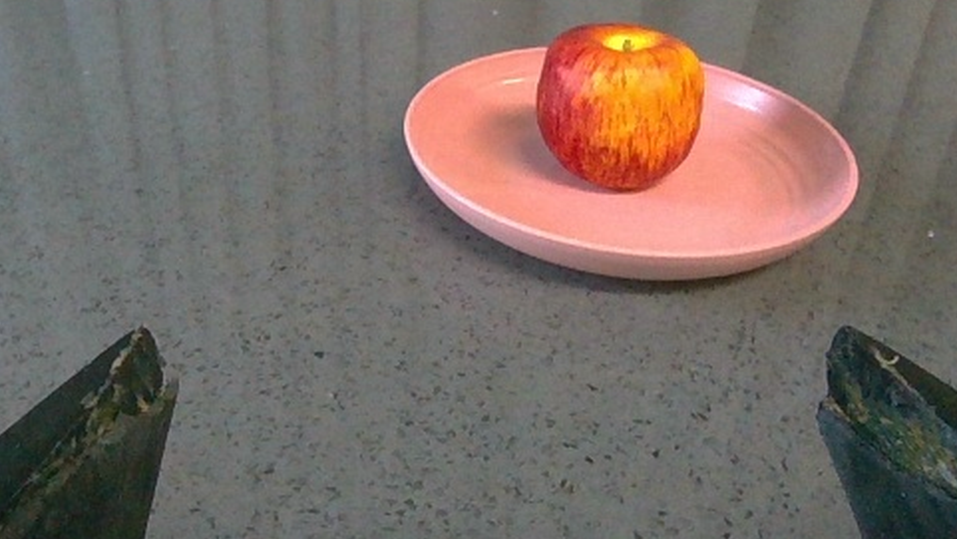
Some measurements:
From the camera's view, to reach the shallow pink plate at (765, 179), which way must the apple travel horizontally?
Right.
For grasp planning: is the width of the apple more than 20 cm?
No.
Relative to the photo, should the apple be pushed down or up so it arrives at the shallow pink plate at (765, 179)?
Down.
